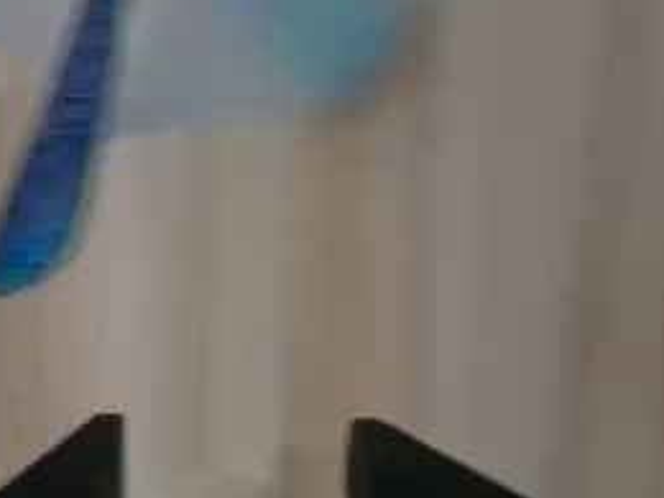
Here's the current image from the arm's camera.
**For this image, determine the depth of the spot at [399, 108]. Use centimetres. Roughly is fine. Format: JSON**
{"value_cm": 18}

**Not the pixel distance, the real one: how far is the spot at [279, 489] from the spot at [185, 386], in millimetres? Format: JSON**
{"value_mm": 37}

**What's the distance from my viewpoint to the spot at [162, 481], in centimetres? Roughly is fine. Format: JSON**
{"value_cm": 22}

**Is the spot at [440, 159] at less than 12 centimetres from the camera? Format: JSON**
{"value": false}

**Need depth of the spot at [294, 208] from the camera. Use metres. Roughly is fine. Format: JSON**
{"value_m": 0.20}

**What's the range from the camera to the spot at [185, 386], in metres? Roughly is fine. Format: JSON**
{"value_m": 0.22}

